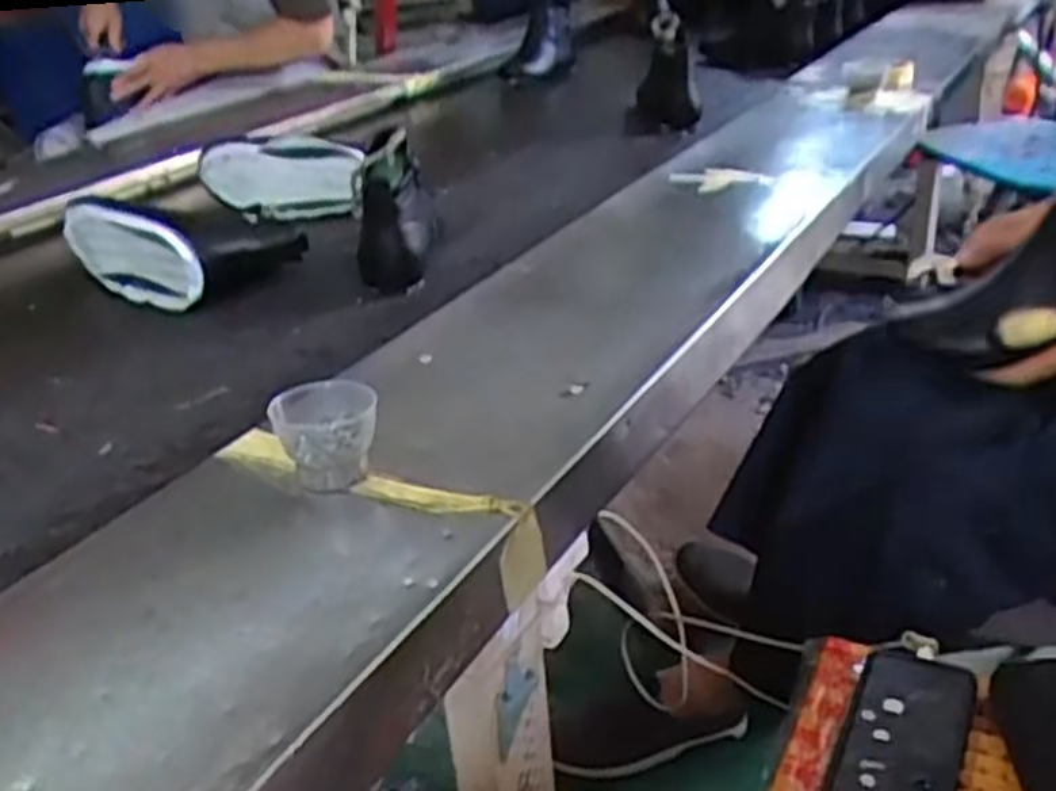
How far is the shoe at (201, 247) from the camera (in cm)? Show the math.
Opposite edges: (63, 219), (307, 249)
Physical size across the view: about 26.4 cm
Apparent size = sqrt((307 - 63)^2 + (249 - 219)^2) = 246 px
Focal length: about 1010 px
Distance = focal length * physical size / apparent size = 1010 * 26.4 / 246 = 108.4 cm
